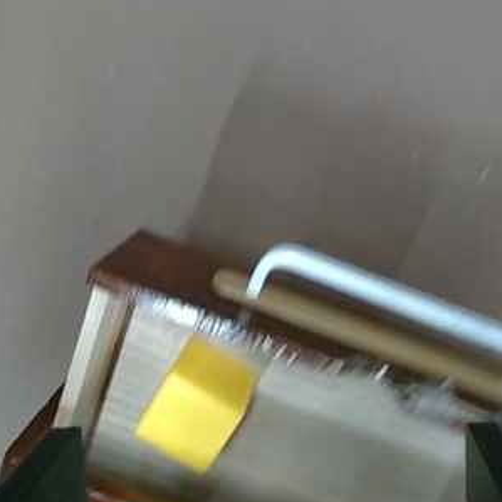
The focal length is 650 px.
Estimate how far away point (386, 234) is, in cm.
51.3
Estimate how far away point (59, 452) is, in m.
0.137
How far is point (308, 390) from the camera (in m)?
0.422
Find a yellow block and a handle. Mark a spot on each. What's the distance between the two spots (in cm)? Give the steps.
Yellow block: pixel (197, 412), depth: about 37.7 cm
Handle: pixel (350, 281), depth: about 37.6 cm
Offset across the image: about 11.7 cm
Depth offset = 37.7 - 37.6 = 0.1 cm
Total distance = sqrt(offset across the image^2 + depth offset^2) = sqrt(11.7^2 + 0.1^2) = 11.7 cm
